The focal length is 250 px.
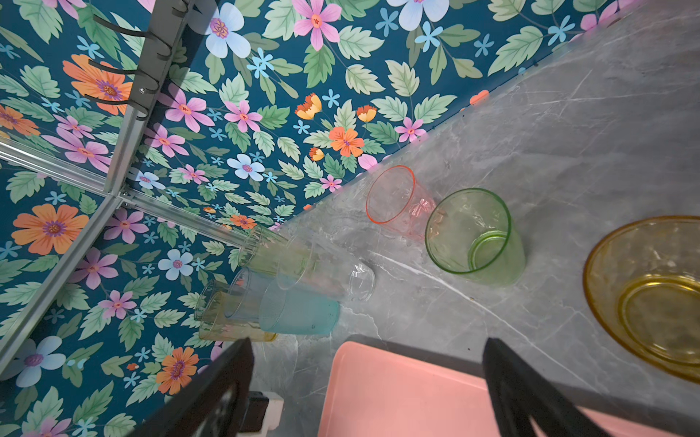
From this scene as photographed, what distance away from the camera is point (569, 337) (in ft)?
0.725

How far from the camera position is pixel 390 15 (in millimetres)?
353

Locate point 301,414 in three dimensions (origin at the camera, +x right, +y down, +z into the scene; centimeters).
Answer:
(-10.5, 31.2, 39.9)

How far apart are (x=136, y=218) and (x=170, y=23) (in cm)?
62.3

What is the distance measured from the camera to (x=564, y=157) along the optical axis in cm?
28.6

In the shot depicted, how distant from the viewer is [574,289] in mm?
232

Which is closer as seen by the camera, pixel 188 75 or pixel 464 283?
pixel 464 283

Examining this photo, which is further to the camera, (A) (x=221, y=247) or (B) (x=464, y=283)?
(A) (x=221, y=247)

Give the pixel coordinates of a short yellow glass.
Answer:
[652, 295]

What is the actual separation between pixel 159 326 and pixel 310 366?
0.542 metres

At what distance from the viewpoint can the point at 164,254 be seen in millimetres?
744

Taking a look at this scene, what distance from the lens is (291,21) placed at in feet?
1.191

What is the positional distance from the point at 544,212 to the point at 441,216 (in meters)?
0.118

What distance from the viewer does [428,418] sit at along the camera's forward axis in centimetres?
26.9

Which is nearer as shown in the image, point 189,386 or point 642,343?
point 189,386

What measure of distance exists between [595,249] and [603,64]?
27.0 centimetres

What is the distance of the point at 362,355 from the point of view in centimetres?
36.1

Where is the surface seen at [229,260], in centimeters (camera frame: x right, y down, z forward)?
(-48.5, 16.6, 87.7)
